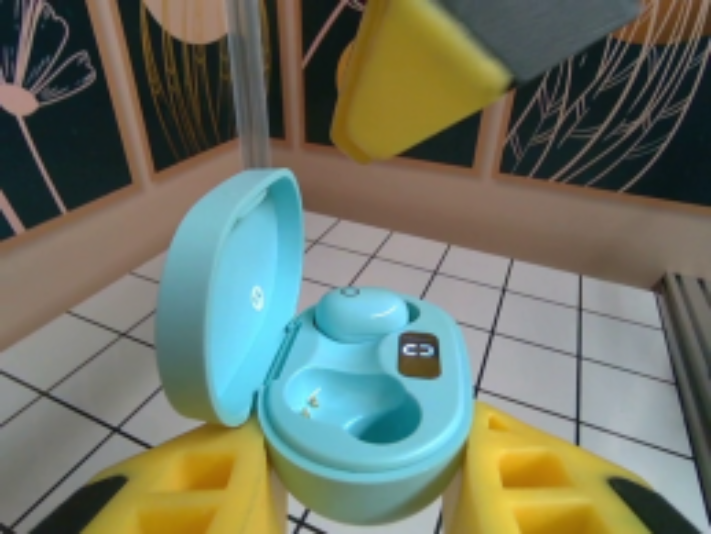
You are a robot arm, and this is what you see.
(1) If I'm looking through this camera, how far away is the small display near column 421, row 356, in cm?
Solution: 8.8
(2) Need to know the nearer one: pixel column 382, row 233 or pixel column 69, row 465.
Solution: pixel column 69, row 465
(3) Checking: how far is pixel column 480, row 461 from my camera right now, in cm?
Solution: 6.7
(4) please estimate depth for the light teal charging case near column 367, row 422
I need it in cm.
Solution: 8.0
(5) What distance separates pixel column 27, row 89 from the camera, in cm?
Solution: 46.7
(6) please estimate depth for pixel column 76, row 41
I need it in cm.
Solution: 50.2
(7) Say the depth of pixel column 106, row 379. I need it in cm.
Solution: 46.0
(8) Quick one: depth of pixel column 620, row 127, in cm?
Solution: 60.6
